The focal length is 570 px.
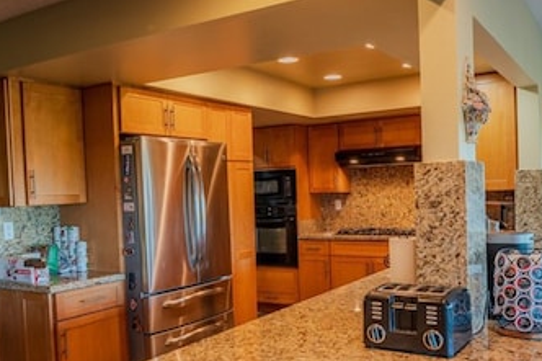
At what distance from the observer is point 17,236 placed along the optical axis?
352cm

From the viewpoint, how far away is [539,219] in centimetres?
364

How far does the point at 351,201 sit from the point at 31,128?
374cm

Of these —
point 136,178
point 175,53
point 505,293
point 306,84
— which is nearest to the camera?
point 505,293

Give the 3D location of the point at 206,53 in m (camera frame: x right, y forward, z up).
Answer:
(-0.32, 2.80, 0.62)

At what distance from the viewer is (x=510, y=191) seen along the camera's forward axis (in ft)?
15.2

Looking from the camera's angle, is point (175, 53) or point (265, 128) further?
point (265, 128)

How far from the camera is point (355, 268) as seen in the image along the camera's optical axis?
550 centimetres

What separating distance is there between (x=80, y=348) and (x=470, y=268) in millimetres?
2316

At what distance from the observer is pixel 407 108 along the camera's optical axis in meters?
5.14

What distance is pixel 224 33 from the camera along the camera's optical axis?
2477mm

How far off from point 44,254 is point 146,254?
0.68 m

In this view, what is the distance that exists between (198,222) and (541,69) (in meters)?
2.48

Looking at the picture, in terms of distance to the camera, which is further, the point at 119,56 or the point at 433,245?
the point at 119,56

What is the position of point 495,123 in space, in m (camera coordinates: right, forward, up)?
(1.64, 4.27, 0.41)

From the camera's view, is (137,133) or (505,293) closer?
(505,293)

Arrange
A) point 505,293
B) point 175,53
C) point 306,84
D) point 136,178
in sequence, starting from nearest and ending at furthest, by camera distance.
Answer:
point 505,293 → point 175,53 → point 136,178 → point 306,84

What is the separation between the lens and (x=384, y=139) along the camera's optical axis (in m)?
5.71

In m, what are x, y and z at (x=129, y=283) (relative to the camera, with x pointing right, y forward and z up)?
(-0.88, 3.43, -0.64)

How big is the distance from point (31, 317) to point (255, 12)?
2103 millimetres

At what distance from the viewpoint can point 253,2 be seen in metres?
2.20

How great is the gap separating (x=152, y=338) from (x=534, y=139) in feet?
9.14

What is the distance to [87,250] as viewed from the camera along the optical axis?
3627mm
